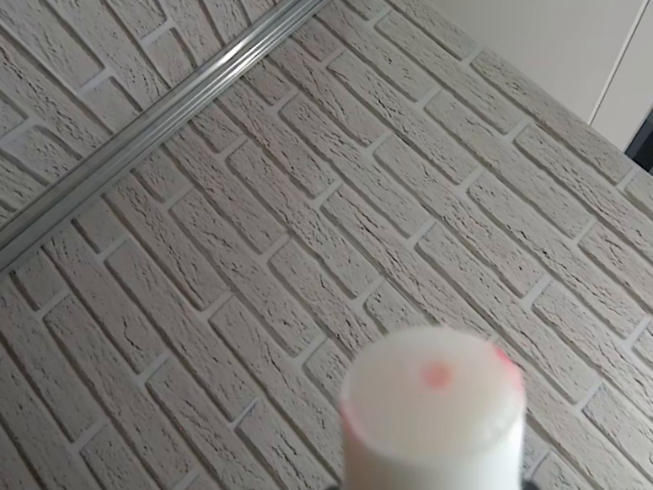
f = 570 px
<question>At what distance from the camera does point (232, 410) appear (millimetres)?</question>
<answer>Point (232, 410) sits about 671 mm away.</answer>
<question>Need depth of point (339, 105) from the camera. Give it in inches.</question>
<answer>Estimated at 29.7 in.</answer>
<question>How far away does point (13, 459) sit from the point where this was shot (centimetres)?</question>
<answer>Roughly 70.8 cm.</answer>
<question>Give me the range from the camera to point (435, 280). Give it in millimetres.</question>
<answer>It's 662 mm away.</answer>
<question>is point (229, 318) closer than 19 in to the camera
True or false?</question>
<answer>False.</answer>
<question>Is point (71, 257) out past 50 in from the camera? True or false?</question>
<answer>False.</answer>
